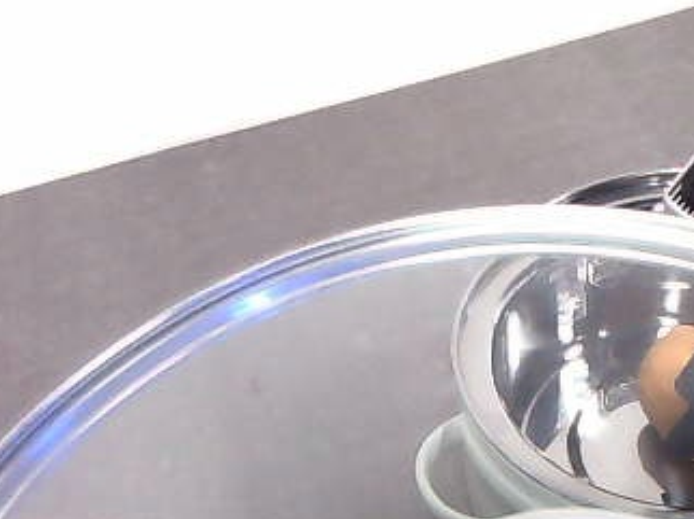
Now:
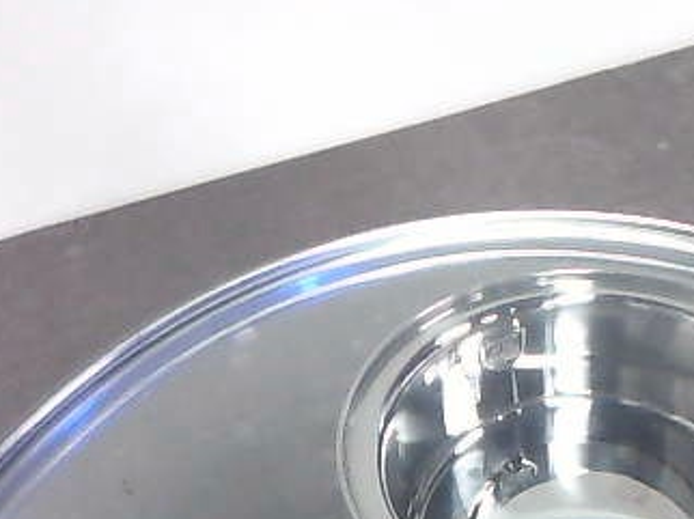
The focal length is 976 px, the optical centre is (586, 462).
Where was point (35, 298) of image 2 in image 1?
[174, 210]
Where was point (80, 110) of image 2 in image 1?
[219, 31]
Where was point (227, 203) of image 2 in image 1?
[351, 125]
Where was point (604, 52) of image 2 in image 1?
out of view
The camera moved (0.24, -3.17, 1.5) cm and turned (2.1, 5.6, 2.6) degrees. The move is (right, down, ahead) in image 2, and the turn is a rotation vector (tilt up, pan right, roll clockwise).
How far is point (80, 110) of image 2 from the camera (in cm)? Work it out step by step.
Same point in image 1: (219, 31)
Lens distortion: small
Corrected for the turn = (219, 31) rotated by (-2.1, -5.6, -2.6) degrees = (93, 75)
Parallax in y = 75 - 110 = -35 px
Pixels from centre = 75 - 462 = -387 px
Depth = (focal length * move down - pixels from centre * move ahead) / parallax = (976 * (-3.17) - (-387) * 1.5) / (-35) = (-3093.92 - (-580.5)) / (-35) = -2513.42 / (-35) = 71.8 cm
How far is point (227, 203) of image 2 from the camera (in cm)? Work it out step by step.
Same point in image 1: (351, 125)
Lens distortion: small
Corrected for the turn = (351, 125) rotated by (-2.1, -5.6, -2.6) degrees = (236, 169)
Parallax in y = 169 - 203 = -34 px
Pixels from centre = 169 - 462 = -293 px
Depth = (focal length * move down - pixels from centre * move ahead) / parallax = (976 * (-3.17) - (-293) * 1.5) / (-34) = (-3093.92 - (-439.5)) / (-34) = -2654.42 / (-34) = 78.1 cm
